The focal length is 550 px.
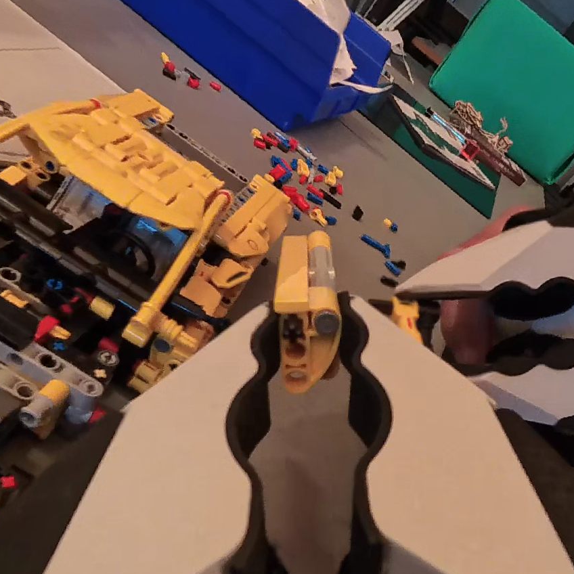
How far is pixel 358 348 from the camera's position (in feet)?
0.39

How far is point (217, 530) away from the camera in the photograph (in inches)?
2.77

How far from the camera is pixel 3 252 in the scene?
0.757 feet

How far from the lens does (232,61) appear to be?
1.828 feet

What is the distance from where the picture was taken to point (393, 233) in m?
0.53

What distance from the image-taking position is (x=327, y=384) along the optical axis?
0.974 ft

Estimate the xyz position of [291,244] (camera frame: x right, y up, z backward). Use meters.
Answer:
(0.002, 0.012, -0.170)

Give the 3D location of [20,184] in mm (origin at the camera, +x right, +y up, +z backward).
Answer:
(-122, 45, -268)

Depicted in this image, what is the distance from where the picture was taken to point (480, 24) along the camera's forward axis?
136.9cm

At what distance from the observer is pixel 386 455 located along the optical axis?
3.24 inches

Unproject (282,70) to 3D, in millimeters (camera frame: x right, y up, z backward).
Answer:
(-1, 196, -539)

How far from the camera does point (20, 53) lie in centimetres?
38.5
